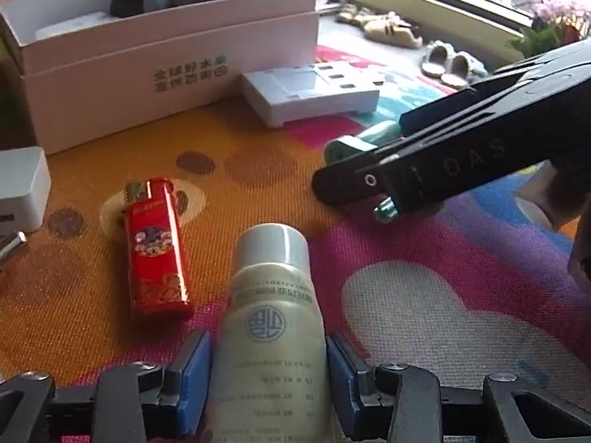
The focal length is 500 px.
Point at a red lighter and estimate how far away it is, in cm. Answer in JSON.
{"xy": [155, 252], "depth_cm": 19.2}
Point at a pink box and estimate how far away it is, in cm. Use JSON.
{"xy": [157, 67], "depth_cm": 27.2}
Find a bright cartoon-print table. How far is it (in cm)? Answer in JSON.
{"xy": [462, 291], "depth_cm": 19.5}
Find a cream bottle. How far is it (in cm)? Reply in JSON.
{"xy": [272, 338], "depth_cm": 12.8}
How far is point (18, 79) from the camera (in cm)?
24.5
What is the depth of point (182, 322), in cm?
18.0
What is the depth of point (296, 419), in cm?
11.1
